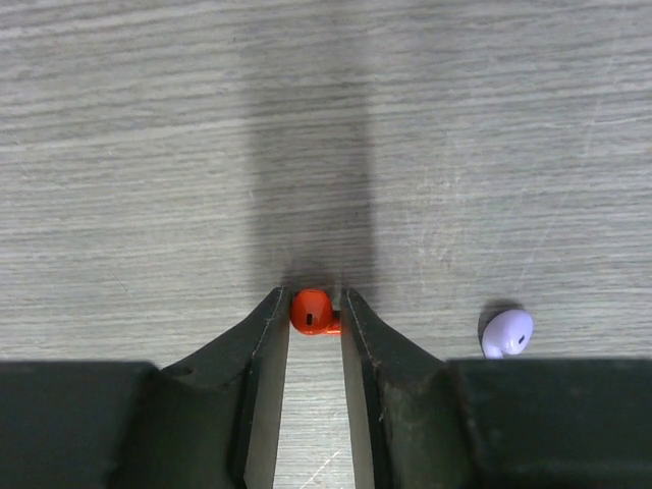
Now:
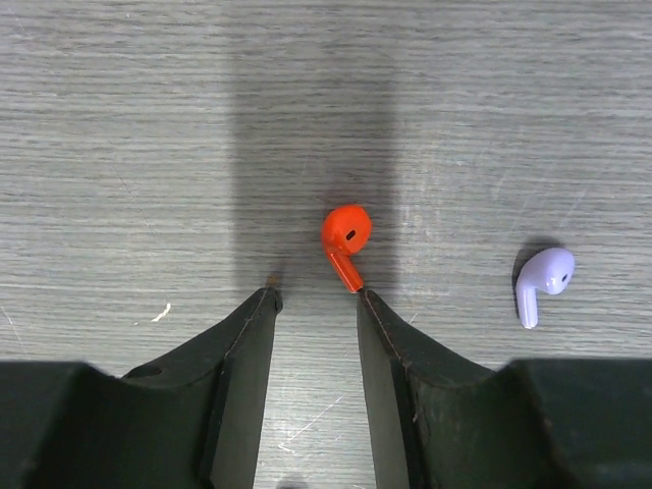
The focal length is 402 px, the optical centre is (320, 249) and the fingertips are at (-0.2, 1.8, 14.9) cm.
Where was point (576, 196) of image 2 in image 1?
[524, 262]
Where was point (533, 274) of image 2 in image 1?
[494, 335]
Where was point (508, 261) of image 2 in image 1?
[472, 323]
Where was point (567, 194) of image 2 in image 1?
[516, 261]
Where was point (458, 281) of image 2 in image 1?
[429, 344]
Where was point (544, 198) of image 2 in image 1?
[495, 266]
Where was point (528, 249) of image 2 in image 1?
[489, 311]
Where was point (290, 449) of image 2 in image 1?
out of view
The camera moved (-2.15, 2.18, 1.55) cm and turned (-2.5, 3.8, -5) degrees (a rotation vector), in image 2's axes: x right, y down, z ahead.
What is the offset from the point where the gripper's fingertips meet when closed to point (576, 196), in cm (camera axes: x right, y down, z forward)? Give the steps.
Match in image 1: (524, 262)
Lens distortion: small
Corrected for the turn = (524, 262) rotated by (2.5, -3.8, 5) degrees = (490, 260)
Parallax in x = 490 - 576 = -86 px
Pixels from centre = 490 - 320 = 170 px
Depth = (focal length * move right - pixels from centre * move ahead) / parallax = (402 * (-2.15) - 170 * 1.55) / (-86) = (-864.3 - 263.5) / (-86) = -1127.8 / (-86) = 13.1 cm
Right of the camera = (x - centre x) * depth / focal length = (576 - 320) * 13.1 / 402 = 8.3 cm
Down from the camera = (y - centre y) * depth / focal length = (196 - 249) * 13.1 / 402 = -1.7 cm
From the fingertips = (right, down, depth) - fingertips = (8.3, -1.7, 13.1) - (-0.2, 1.8, 14.9) = (8.5, -3.5, -1.8) cm
If I closed now, would that point be between the fingertips? no
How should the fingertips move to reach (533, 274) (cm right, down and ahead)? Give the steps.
Match in image 1: (494, 335)
Lens distortion: small
Corrected for the turn = (494, 335) rotated by (2.5, -3.8, 5) degrees = (455, 328)
Parallax in x = 455 - 533 = -78 px
Pixels from centre = 455 - 320 = 135 px
Depth = (focal length * move right - pixels from centre * move ahead) / parallax = (402 * (-2.15) - 135 * 1.55) / (-78) = (-864.3 - 209.25) / (-78) = -1073.55 / (-78) = 13.8 cm
Right of the camera = (x - centre x) * depth / focal length = (533 - 320) * 13.8 / 402 = 7.3 cm
Down from the camera = (y - centre y) * depth / focal length = (274 - 249) * 13.8 / 402 = 0.9 cm
From the fingertips = (right, down, depth) - fingertips = (7.3, 0.9, 13.8) - (-0.2, 1.8, 14.9) = (7.5, -0.9, -1.1) cm
If I closed now, would that point be between the fingertips? no
